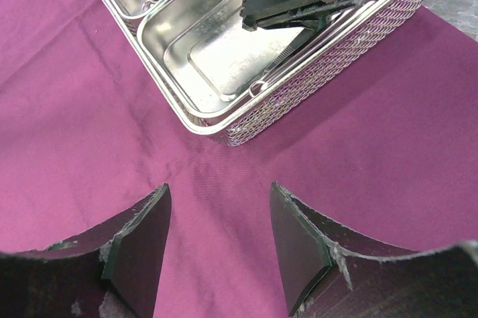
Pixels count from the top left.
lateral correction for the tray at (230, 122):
right: 0.8 cm
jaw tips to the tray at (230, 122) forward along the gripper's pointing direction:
8.3 cm
